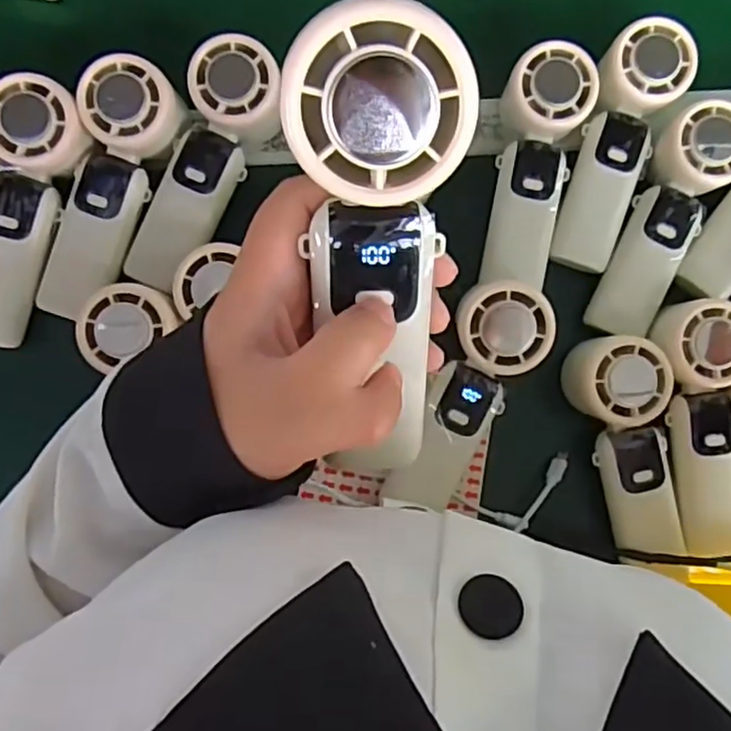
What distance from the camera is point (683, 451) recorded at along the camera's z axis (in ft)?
1.43

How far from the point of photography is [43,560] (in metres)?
0.23

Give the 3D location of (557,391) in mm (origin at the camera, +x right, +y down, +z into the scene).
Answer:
(133, 18, 459)

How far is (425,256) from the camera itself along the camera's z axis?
22.5cm

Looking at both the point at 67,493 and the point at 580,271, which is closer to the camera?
the point at 67,493

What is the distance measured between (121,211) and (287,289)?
25.3cm

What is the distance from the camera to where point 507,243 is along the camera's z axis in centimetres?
44.5

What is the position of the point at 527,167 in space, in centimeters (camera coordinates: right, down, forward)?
(10.8, -13.1, 43.5)

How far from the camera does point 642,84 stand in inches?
16.66

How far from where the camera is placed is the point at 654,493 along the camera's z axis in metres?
0.43

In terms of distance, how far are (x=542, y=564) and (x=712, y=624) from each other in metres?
0.05

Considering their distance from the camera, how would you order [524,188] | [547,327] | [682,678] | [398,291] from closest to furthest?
[682,678] → [398,291] → [547,327] → [524,188]

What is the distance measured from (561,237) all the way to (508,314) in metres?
0.10

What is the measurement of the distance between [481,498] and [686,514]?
0.443 ft

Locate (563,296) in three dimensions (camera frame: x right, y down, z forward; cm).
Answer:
(13.8, -4.8, 45.8)

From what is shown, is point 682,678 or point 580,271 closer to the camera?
point 682,678

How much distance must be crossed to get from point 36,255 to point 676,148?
417 mm

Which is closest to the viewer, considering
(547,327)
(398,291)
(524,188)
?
(398,291)

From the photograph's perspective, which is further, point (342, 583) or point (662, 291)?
point (662, 291)

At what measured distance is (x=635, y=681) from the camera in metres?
0.18

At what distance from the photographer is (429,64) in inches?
7.19

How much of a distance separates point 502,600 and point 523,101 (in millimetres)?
333

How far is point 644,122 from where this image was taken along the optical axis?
446 mm
